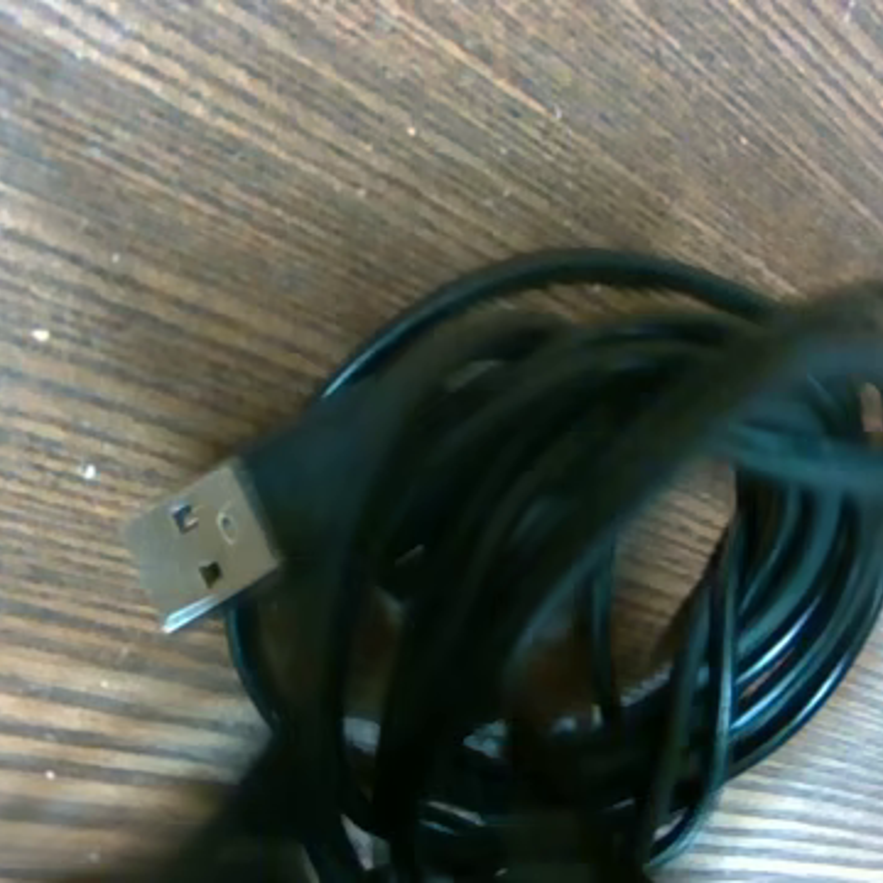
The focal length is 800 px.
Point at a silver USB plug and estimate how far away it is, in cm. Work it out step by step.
Pixel: (199, 540)
Edges: (140, 582), (259, 513)
Size in pixels = √((259 - 140)² + (582 - 513)²) = 138 px
True size ≈ 1.5 cm
Distance from the camera = focal length × true size / size in pixels = 800 × 1.5 / 138 = 8.7 cm
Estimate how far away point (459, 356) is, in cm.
9.0
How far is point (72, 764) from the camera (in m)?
0.10
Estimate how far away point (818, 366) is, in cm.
10.4
